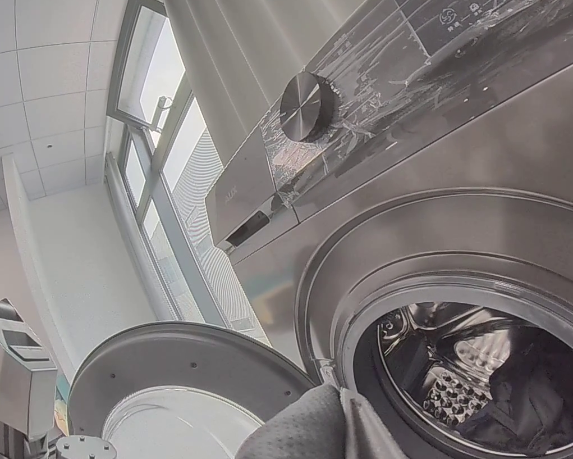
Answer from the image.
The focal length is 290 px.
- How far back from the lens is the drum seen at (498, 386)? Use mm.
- 348 mm.
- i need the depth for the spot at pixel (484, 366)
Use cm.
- 45.4 cm.
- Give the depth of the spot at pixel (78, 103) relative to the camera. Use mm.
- 2448 mm.
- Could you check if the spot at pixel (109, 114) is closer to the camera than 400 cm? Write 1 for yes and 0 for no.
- 1
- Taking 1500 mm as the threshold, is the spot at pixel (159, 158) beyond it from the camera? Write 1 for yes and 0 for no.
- 1
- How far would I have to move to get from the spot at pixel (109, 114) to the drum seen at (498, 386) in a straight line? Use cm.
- 345.5 cm.
